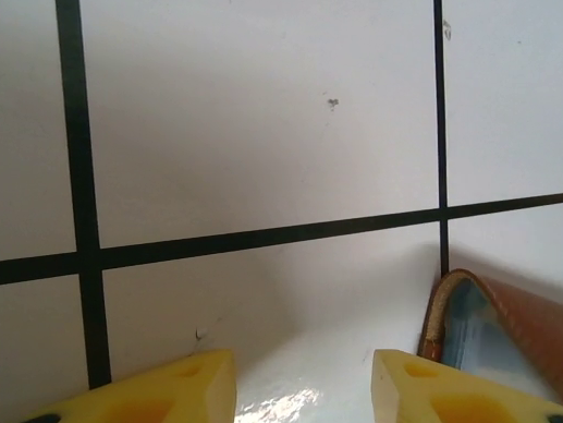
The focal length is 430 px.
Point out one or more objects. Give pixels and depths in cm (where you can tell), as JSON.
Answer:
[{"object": "brown card holder", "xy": [561, 357]}, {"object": "bluish card", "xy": [482, 329], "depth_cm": 12.4}]

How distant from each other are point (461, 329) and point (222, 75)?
0.10 meters

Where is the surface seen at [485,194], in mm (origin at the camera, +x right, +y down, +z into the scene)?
(68, -6, 142)

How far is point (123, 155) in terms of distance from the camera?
82mm

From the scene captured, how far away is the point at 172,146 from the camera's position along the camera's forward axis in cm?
8.7

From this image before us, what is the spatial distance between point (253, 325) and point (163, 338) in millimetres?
20

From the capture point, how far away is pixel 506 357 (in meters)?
0.12

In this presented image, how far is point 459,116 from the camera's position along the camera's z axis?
0.13m

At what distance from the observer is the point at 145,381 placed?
3.00 inches

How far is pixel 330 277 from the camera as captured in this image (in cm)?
10.9

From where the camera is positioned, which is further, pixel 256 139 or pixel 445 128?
pixel 445 128

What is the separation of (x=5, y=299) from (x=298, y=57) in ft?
0.25

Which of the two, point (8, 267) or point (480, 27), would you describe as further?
point (480, 27)

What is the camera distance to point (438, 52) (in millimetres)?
127

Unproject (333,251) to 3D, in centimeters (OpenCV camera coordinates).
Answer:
(1.3, 1.0, 10.9)

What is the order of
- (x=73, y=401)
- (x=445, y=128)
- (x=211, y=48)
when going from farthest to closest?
(x=445, y=128), (x=211, y=48), (x=73, y=401)

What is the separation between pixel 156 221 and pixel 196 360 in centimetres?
2.8

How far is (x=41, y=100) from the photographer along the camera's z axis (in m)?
0.07
